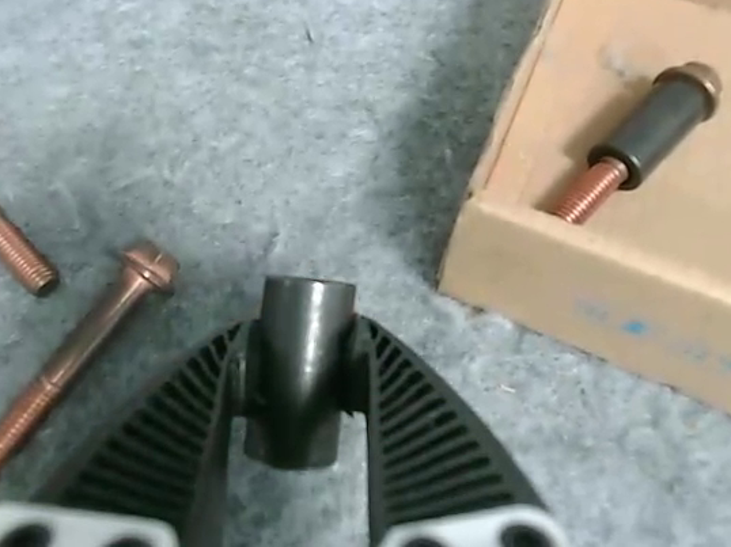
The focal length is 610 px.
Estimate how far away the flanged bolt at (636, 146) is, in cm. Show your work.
True size ≈ 1.5 cm
Edges: (618, 128), (657, 166)
Size in pixels = √((657 − 618)² + (166 − 128)²) = 54 px
Distance = focal length × true size ÷ size in pixels = 610 × 1.5 ÷ 54 = 16.9 cm
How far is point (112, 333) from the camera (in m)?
0.168
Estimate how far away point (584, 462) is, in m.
0.152
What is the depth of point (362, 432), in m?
0.157
